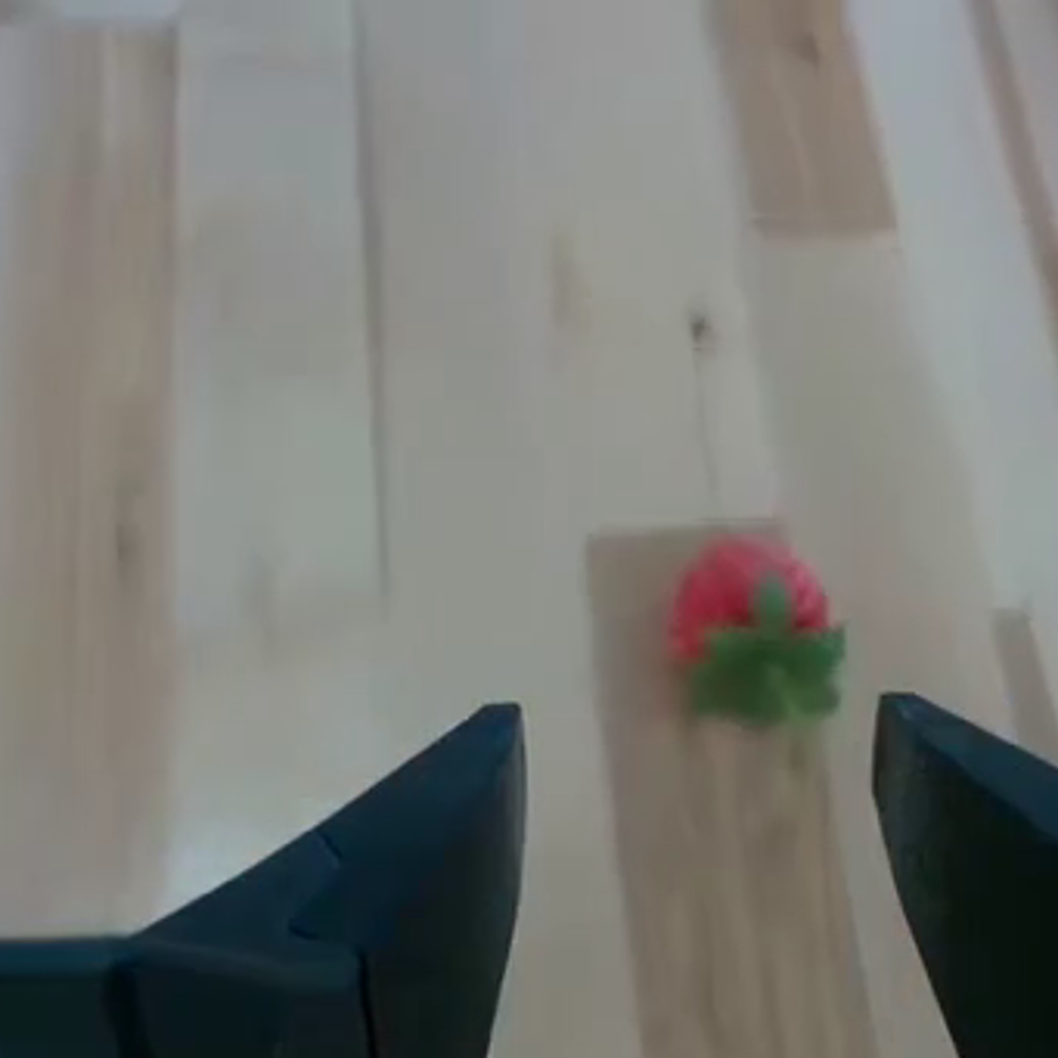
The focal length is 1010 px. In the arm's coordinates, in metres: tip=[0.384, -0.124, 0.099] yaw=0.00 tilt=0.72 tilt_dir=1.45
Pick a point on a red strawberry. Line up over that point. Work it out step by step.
Red strawberry: at (755, 637)
Spot straight below the gripper: (600, 841)
Offset right in the image: about 0.026 m
Offset up in the image: about 0.034 m
Image right, in the arm's axes = (cos(yaw), sin(yaw)) = (cos(0.00), sin(0.00)) = (1.000, 0.000)
Image up, in the arm's axes = (-sin(yaw), cos(yaw)) = (0.000, 1.000)
Move = offset right * image right + offset up * image up = 0.026 * (1.000, 0.000) + 0.034 * (0.000, 1.000) = (0.026, 0.034) m
Target = tip + move = (0.384, -0.124) + (0.026, 0.034) = (0.410, -0.090) m
Length of the move = sqrt(0.026^2 + 0.034^2) = 0.043 m
Already lined up (within 0.02 m)? 0.043 >= 0.02, so no
